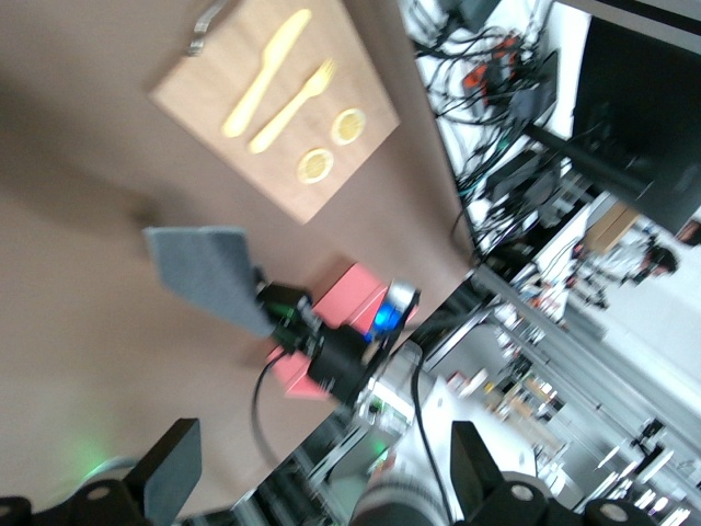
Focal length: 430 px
The picture puts the point at (198, 321) at a depth of 746 mm.
Between the point at (355, 267) and the cloth seen at (209, 275), the greater distance from the camera belongs to the point at (355, 267).
The distance of the cloth seen at (209, 275) from the point at (355, 267) is about 519 mm.
The point at (538, 133) is at a depth of 1006 mm.
As the crow flies, the point at (330, 47) to the point at (48, 109) is 333 mm.
The depth of the point at (110, 388) is 710 mm.
